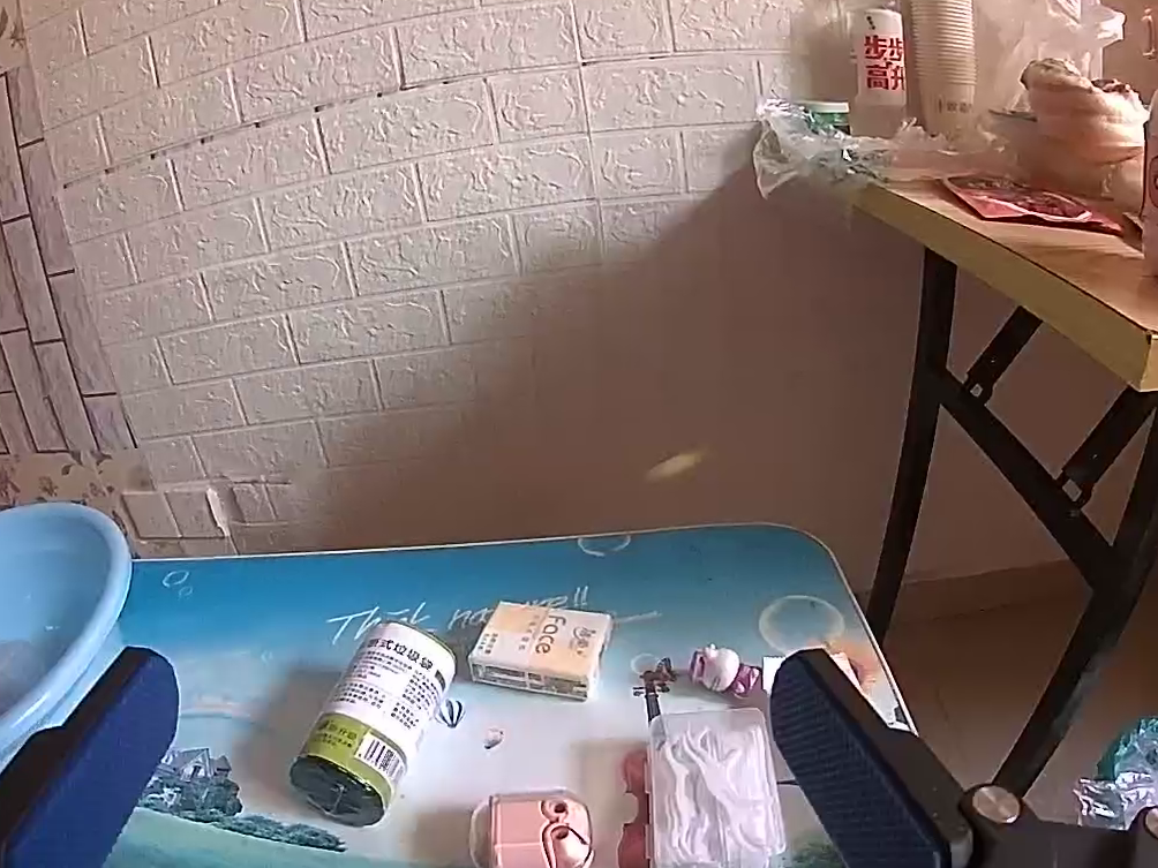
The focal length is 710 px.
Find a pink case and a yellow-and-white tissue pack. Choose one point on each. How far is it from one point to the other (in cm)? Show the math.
Pink case: pixel (531, 837), depth: about 24.1 cm
Yellow-and-white tissue pack: pixel (540, 648), depth: about 34.3 cm
Offset in the image plane: about 5.0 cm
Depth offset = 34.3 - 24.1 = 10.2 cm
Distance = sqrt(offset in the image plane^2 + depth offset^2) = sqrt(5.0^2 + 10.2^2) = 11.4 cm
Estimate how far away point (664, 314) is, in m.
0.799
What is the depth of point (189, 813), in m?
0.291
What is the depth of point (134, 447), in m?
0.985
